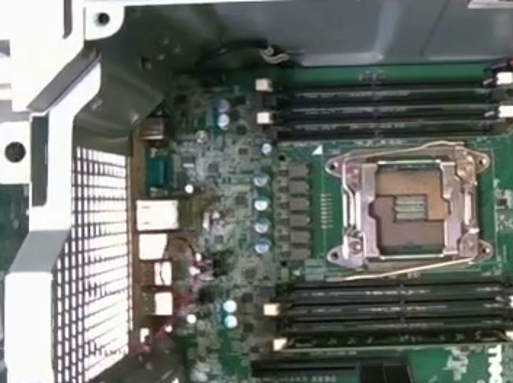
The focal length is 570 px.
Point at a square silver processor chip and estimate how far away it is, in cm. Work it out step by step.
Location: (409, 196)
Opposite edges: (404, 149), (412, 260)
Span in the image = √((412 − 404)² + (260 − 149)²) = 111 px
Physical span ≈ 7.0 cm
Depth = focal length × physical span ÷ span in the image = 570 × 7.0 ÷ 111 = 35.9 cm
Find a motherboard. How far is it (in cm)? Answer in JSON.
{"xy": [345, 218], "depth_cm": 35.4}
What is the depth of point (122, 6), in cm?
21.5
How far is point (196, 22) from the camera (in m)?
0.264
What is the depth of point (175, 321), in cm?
35.5
